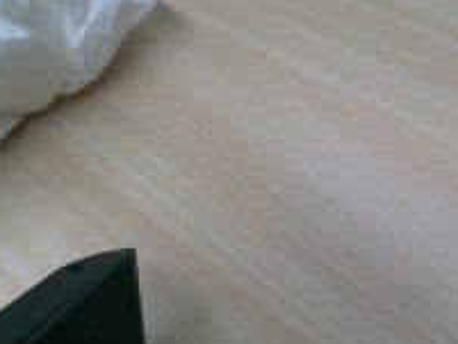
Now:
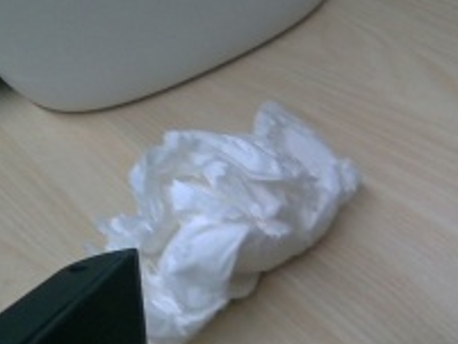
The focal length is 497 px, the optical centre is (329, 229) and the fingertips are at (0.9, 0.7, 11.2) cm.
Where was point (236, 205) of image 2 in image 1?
out of view
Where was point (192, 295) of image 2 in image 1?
out of view
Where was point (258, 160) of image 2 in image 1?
out of view
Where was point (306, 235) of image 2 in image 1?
[72, 58]
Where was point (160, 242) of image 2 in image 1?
out of view
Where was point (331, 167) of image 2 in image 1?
out of view
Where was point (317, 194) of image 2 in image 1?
out of view
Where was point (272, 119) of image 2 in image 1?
out of view
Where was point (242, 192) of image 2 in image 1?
out of view
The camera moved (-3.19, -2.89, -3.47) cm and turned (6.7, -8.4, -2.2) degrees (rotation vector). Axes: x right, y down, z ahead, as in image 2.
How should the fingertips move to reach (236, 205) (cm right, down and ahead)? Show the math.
Same point in image 1: out of view, so can't triangulate
Depth ≈ 13.9 cm
Right of the camera = (x − centre x) × depth ÷ focal length = (236 − 329) × 13.9 ÷ 497 = -2.6 cm
Down from the camera = (y − centre y) × depth ÷ focal length = (205 − 229) × 13.9 ÷ 497 = -0.7 cm
Offset = (right, down, depth) − fingertips = (-2.6, -0.7, 13.9) − (0.9, 0.7, 11.2) = (-3.5, -1.4, 2.7) cm
Between the fingers? no
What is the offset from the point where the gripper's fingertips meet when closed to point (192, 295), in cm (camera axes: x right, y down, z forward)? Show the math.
Same point in image 1: out of view, so can't triangulate
Depth ≈ 13.5 cm
Right of the camera = (x − centre x) × depth ÷ focal length = (192 − 329) × 13.5 ÷ 497 = -3.7 cm
Down from the camera = (y − centre y) × depth ÷ focal length = (295 − 229) × 13.5 ÷ 497 = 1.8 cm
Offset = (right, down, depth) − fingertips = (-3.7, 1.8, 13.5) − (0.9, 0.7, 11.2) = (-4.6, 1.1, 2.3) cm
Between the fingers? no
